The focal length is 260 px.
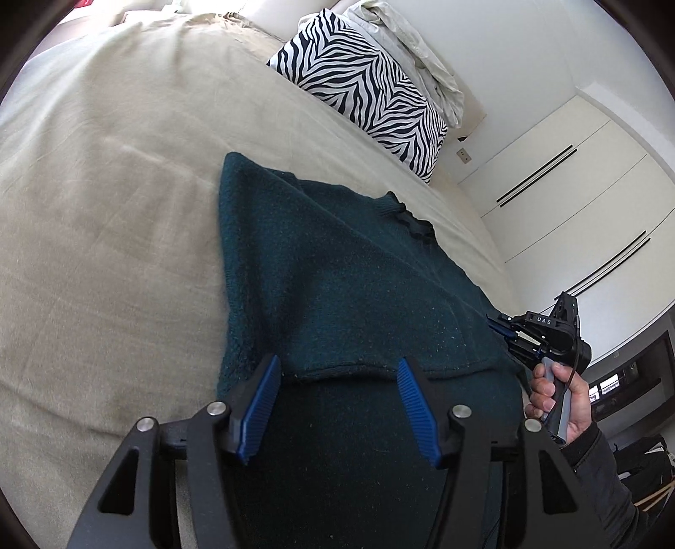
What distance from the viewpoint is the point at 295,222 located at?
176mm

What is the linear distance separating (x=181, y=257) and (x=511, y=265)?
2156 millimetres

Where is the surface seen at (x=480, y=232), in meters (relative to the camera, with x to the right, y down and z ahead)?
(0.625, -0.265, 0.983)

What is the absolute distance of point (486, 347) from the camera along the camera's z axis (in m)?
0.29

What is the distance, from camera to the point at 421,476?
0.14m

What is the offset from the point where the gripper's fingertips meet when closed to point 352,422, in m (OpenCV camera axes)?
(0.009, 0.036, 0.001)

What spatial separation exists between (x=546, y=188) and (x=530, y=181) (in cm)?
17.7

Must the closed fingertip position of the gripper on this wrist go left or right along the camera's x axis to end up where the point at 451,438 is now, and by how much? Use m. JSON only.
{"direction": "right", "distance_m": 0.035}

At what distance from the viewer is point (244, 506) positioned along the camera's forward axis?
73mm

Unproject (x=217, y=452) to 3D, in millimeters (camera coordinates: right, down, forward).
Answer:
(-31, 41, 53)

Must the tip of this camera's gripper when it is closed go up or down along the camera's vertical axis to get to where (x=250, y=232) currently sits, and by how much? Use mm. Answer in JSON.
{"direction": "up", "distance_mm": 70}

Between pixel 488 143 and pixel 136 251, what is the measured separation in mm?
2631

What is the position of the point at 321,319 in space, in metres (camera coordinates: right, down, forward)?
(-0.009, 0.015, 0.151)

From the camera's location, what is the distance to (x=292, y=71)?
17.95 inches

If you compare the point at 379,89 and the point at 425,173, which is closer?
the point at 379,89

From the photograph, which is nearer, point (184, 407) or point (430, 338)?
point (184, 407)

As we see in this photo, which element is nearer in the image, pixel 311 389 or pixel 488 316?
pixel 311 389

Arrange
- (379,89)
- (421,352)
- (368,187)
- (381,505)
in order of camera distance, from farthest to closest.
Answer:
(379,89) → (368,187) → (421,352) → (381,505)

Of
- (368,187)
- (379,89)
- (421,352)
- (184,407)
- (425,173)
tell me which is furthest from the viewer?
(425,173)

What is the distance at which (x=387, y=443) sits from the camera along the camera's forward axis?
138 millimetres

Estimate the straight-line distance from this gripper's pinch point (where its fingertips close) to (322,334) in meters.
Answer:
0.02

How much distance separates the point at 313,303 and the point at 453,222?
0.61 meters

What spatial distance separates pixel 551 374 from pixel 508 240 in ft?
6.21

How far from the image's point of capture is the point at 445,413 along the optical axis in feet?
0.24

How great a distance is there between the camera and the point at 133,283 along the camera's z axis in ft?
0.28

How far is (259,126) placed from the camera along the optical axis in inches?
8.95

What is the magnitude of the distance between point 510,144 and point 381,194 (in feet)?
8.19
